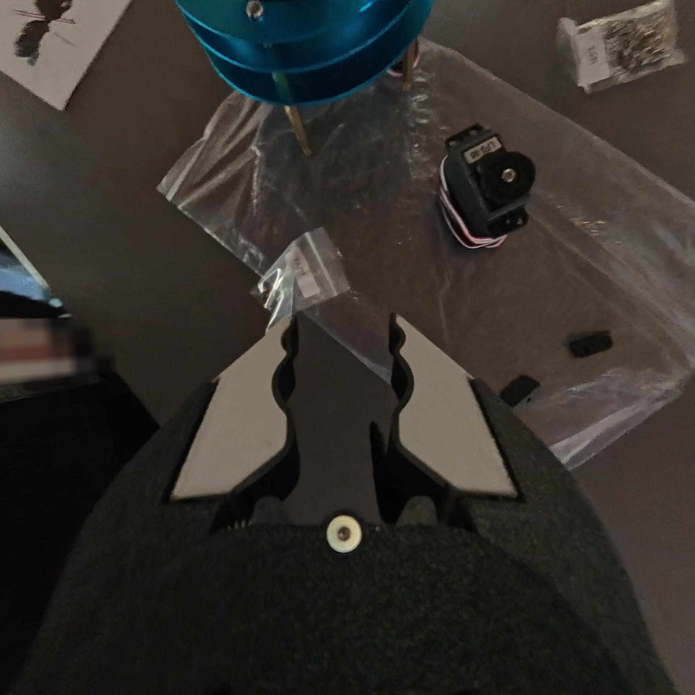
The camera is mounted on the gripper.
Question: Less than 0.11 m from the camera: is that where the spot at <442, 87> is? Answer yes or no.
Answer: No.

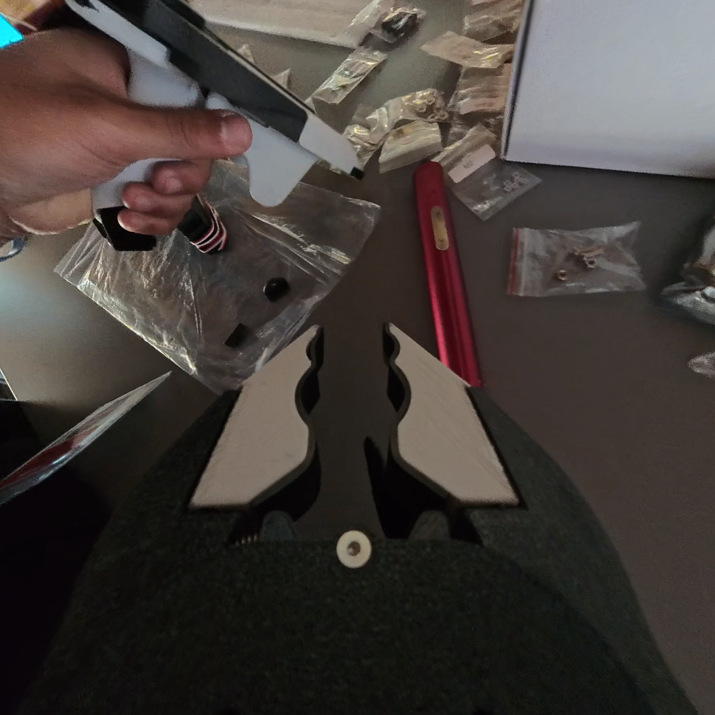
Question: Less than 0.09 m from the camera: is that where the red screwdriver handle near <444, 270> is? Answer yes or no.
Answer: No.

